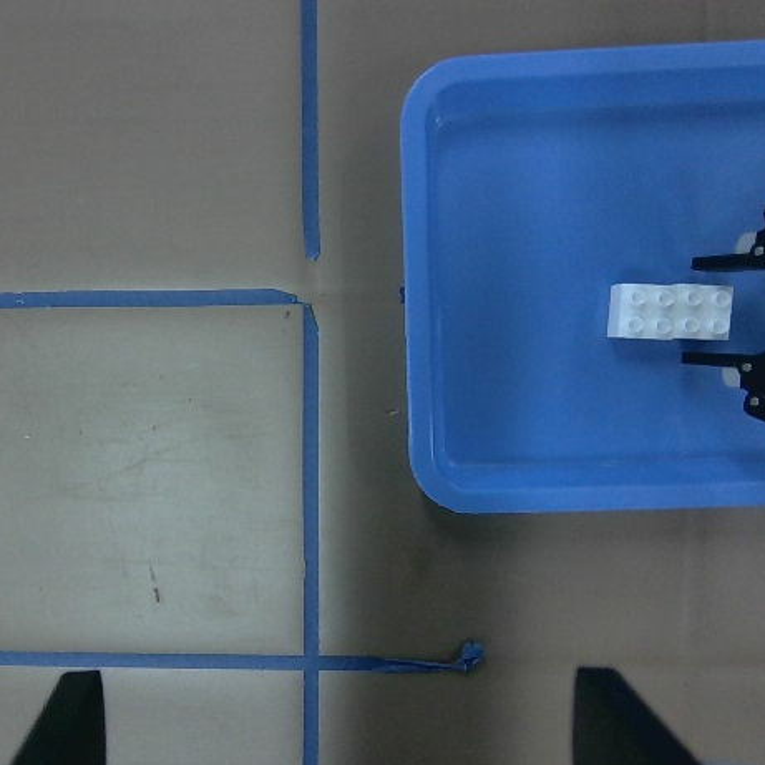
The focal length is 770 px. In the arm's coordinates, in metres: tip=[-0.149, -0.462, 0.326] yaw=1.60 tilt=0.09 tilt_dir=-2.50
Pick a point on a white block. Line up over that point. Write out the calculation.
White block: at (682, 311)
Spot straight below the gripper: (332, 468)
Offset right in the picture ≈ 0.208 m
Offset up in the picture ≈ 0.094 m
Picture right, in the arm's axes = (cos(yaw), sin(yaw)) = (cos(1.60), sin(1.60)) = (-0.029, 1.000)
Picture up, in the arm's axes = (-sin(yaw), cos(yaw)) = (-1.000, -0.029)
Move = offset right * picture right + offset up * picture up = 0.208 * (-0.029, 1.000) + 0.094 * (-1.000, -0.029) = (-0.100, 0.205) m
New position = tip + move = (-0.149, -0.462) + (-0.100, 0.205) = (-0.249, -0.257) m
Length of the move = sqrt((-0.100)^2 + 0.205^2) = 0.228 m
Lined up before moving (within 0.02 m)? 0.228 >= 0.02, so no
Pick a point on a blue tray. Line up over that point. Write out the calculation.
Blue tray: at (568, 175)
Spot straight below the gripper: (332, 468)
Offset right in the picture ≈ 0.145 m
Offset up in the picture ≈ 0.179 m
Picture right, in the arm's axes = (cos(yaw), sin(yaw)) = (cos(1.60), sin(1.60)) = (-0.029, 1.000)
Picture up, in the arm's axes = (-sin(yaw), cos(yaw)) = (-1.000, -0.029)
Move = offset right * picture right + offset up * picture up = 0.145 * (-0.029, 1.000) + 0.179 * (-1.000, -0.029) = (-0.183, 0.140) m
New position = tip + move = (-0.149, -0.462) + (-0.183, 0.140) = (-0.332, -0.322) m
Length of the move = sqrt((-0.183)^2 + 0.140^2) = 0.230 m
Lined up before moving (within 0.02 m)? 0.230 >= 0.02, so no
